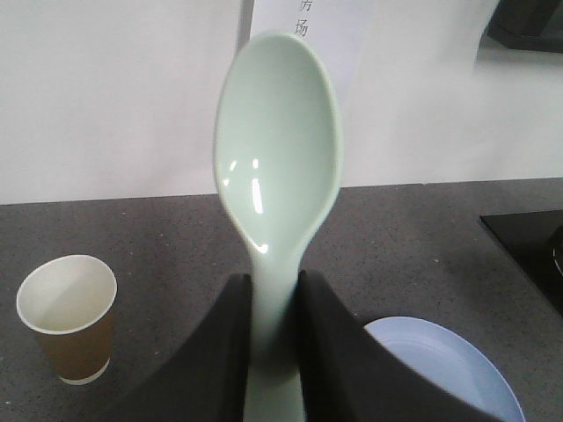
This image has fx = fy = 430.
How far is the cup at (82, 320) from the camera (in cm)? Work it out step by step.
Actual size ≈ 12.6 cm
Edge pixels: (45, 263), (108, 359)
Size in pixels = √((108 − 45)² + (359 − 263)²) = 115 px
Distance from the camera = focal length × actual size / size in pixels = 430 × 12.6 / 115 = 47.1 cm
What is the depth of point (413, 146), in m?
0.792
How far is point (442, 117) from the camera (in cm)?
76.0
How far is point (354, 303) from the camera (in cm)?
61.8
